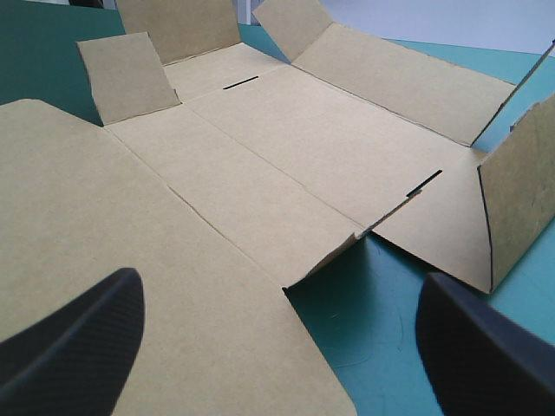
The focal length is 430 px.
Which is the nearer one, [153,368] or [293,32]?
[153,368]

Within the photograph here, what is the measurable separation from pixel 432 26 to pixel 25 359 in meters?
0.88

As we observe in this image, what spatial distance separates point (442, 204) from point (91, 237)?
30.7 cm

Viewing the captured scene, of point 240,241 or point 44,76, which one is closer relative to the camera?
point 240,241

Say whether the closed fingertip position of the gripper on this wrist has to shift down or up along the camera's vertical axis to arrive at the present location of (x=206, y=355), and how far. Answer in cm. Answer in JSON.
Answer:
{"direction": "down", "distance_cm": 7.4}

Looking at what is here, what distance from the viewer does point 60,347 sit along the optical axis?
79 millimetres

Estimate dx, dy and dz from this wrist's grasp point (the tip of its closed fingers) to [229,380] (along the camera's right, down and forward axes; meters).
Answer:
(-0.030, 0.085, 0.138)

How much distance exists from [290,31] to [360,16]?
0.32 meters

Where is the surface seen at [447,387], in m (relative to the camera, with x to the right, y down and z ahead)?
(0.041, 0.048, 0.103)

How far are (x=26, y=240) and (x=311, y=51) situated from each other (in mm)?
428

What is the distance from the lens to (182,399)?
0.823 ft

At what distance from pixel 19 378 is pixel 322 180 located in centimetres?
36.1

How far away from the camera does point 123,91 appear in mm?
473

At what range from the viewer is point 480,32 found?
0.78 meters

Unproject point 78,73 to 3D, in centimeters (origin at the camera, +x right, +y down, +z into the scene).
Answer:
(-25.1, -14.6, 55.0)

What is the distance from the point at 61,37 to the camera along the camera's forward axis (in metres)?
0.63

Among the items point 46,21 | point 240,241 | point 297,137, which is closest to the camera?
point 240,241

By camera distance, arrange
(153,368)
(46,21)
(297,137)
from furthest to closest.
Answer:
(46,21) → (297,137) → (153,368)

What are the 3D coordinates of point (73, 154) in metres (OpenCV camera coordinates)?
(-0.199, -0.032, 0.424)

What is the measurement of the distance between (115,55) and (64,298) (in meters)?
0.28

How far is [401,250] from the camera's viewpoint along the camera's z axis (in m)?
0.35

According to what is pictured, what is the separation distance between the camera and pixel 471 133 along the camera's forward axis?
0.48 m

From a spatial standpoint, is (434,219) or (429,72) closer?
(434,219)

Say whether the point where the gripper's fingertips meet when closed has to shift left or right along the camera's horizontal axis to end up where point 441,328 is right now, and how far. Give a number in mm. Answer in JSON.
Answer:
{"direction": "right", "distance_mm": 39}

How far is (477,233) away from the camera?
0.37 m

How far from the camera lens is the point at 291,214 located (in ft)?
1.24

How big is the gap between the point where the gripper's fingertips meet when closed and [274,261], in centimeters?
21.3
